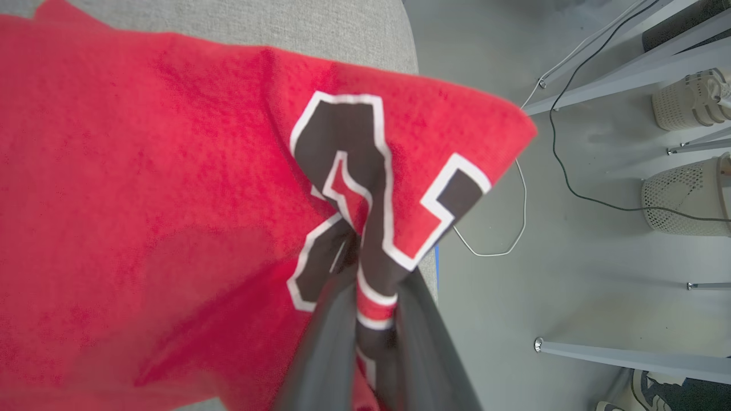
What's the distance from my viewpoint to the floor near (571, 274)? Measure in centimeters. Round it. About 100 centimeters.
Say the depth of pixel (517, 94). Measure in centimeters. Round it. About 98 centimeters from the camera.
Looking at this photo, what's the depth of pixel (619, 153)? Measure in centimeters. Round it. Approximately 112 centimeters.
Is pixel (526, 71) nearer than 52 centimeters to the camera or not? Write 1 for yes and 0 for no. 0
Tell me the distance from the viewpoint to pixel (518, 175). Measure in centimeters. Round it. Depth: 91 centimeters.
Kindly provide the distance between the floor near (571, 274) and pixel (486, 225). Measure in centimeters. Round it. The distance is about 45 centimeters.
